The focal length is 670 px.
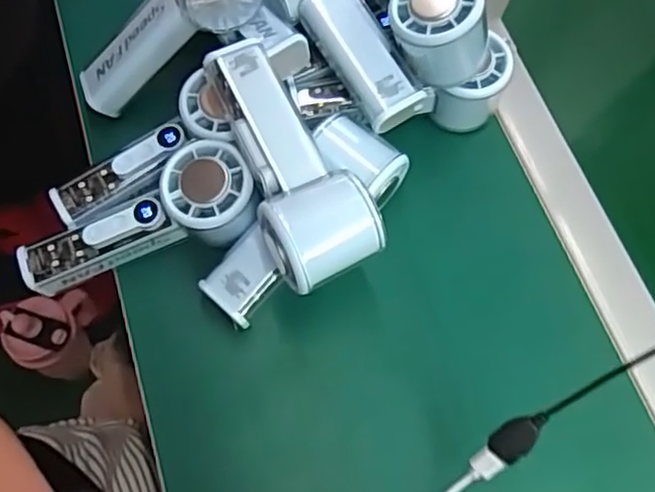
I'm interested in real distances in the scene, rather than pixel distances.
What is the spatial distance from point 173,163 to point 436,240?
0.611 ft

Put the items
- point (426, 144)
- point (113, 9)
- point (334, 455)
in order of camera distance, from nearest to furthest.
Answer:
point (334, 455) < point (426, 144) < point (113, 9)

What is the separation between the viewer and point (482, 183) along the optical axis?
1.564 feet

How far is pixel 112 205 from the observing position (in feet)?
1.381

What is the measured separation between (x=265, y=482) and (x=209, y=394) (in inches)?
2.47

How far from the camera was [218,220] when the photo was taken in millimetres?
400

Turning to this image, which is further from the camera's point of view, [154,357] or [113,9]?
[113,9]

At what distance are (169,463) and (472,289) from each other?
22.2cm

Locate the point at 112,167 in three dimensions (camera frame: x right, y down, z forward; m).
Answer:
(-0.140, -0.051, 0.426)

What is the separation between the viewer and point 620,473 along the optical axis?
42.4cm

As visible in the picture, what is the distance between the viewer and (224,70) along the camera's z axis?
0.393 meters

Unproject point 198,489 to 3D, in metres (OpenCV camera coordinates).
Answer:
(-0.076, 0.143, 0.407)

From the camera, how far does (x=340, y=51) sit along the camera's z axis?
1.408 ft

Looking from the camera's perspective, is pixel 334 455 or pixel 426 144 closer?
pixel 334 455

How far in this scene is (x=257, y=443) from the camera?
42.1 cm

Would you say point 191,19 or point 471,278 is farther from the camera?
point 471,278

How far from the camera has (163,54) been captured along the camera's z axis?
443 millimetres

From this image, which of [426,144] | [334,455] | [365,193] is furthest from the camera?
[426,144]

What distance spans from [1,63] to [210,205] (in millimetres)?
321

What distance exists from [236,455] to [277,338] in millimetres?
75

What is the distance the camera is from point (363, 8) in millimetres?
440

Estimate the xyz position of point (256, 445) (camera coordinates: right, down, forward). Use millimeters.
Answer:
(-44, 121, 421)

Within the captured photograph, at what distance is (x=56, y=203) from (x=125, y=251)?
0.056m
